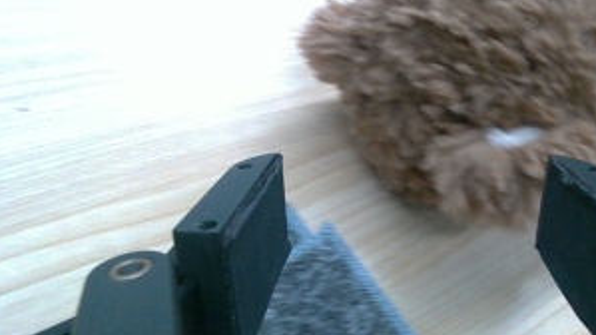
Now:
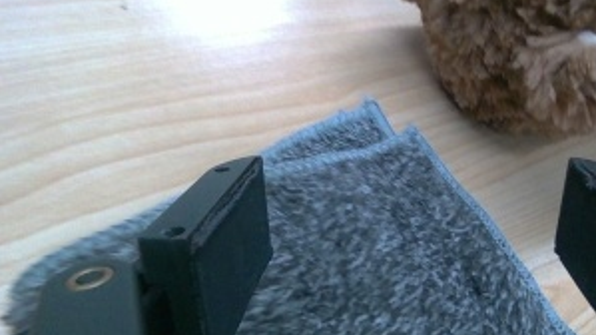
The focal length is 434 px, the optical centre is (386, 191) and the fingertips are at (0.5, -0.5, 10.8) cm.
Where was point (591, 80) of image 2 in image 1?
[498, 191]
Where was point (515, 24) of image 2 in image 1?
[424, 120]
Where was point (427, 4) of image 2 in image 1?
[343, 88]
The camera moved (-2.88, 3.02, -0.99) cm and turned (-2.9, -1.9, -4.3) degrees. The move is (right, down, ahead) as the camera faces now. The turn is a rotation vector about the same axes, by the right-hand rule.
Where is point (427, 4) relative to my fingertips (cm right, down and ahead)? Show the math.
Same point in image 1: (343, 88)
Lens distortion: small
Without the rotation = (343, 88) rotated by (2.9, 1.9, 4.3) degrees = (366, 62)
Parallax in x = 366 − 427 = -61 px
Pixels from centre = 366 − 386 = -20 px
Depth = (focal length × move right − pixels from centre × move ahead) ÷ parallax = (434 × (-2.88) − (-20) × (-0.99)) ÷ (-61) = (-1249.92 − 19.8) ÷ (-61) = -1269.72 ÷ (-61) = 20.8 cm
Right of the camera = (x − centre x) × depth ÷ focal length = (427 − 386) × 20.8 ÷ 434 = 2.0 cm
Down from the camera = (y − centre y) × depth ÷ focal length = (4 − 191) × 20.8 ÷ 434 = -9.0 cm
From the fingertips = (right, down, depth) − fingertips = (2.0, -9.0, 20.8) − (0.5, -0.5, 10.8) = (1.5, -8.5, 10.0) cm
Between the fingers? no
